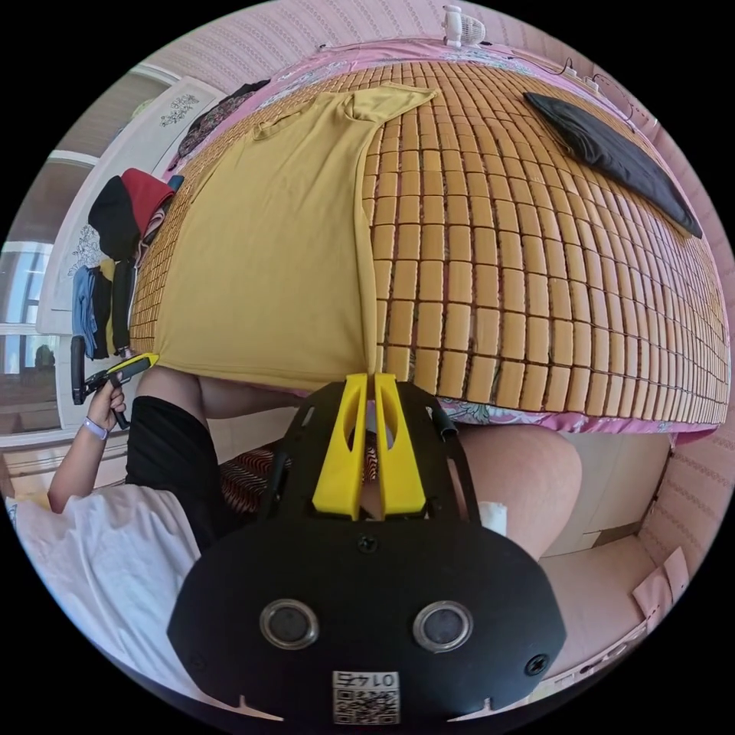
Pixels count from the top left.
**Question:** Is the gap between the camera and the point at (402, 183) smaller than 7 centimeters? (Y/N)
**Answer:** N

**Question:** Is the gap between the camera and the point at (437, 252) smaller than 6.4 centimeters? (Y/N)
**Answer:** N

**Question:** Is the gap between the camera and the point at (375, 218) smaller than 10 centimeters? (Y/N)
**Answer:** N

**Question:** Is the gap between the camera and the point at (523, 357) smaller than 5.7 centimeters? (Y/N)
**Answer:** N

